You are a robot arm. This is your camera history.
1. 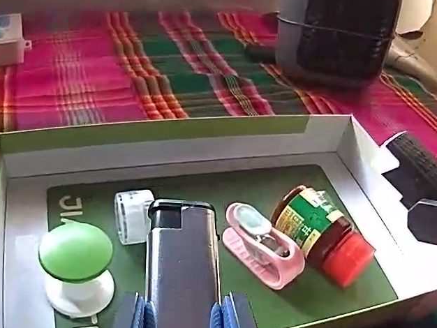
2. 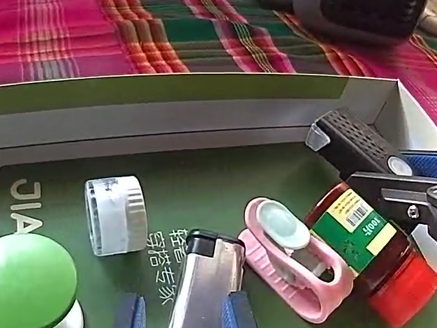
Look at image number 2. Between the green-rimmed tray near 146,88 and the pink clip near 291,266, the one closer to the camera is the pink clip.
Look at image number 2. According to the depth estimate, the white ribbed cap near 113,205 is 142 mm from the camera.
